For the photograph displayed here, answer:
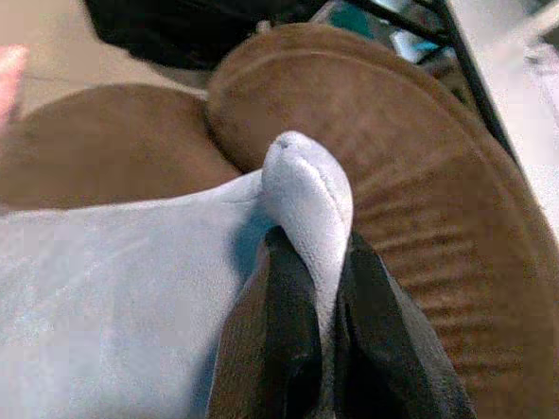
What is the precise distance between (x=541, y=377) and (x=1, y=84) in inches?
32.39

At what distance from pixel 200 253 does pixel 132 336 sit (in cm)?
3.1

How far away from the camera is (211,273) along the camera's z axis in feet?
0.358

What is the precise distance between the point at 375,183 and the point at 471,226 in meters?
0.153

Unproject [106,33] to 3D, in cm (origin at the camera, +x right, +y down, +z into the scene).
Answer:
(-47.9, -48.6, 104.8)

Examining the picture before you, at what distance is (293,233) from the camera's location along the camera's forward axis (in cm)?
7.8

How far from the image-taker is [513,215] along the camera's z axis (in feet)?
1.796

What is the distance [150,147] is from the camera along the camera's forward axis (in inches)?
23.35

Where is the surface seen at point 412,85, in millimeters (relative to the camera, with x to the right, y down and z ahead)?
(207, -194, 597)

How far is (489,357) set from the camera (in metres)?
0.482

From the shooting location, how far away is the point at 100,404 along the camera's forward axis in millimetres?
112

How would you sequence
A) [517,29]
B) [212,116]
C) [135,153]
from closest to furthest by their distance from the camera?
[135,153] < [212,116] < [517,29]

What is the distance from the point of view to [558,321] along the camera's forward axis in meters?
0.491

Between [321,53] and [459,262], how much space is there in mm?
366

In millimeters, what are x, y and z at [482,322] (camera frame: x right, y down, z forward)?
(265, 148, 501)

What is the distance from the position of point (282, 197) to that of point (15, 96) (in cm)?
69.7

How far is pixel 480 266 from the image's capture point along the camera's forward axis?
20.79 inches

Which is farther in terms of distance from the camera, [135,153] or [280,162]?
[135,153]

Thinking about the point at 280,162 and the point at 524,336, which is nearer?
the point at 280,162

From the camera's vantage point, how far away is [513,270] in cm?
51.7

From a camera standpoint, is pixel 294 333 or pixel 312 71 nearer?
pixel 294 333

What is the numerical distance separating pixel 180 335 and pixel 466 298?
0.507 m

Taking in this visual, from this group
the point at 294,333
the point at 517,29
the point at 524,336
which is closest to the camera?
the point at 294,333
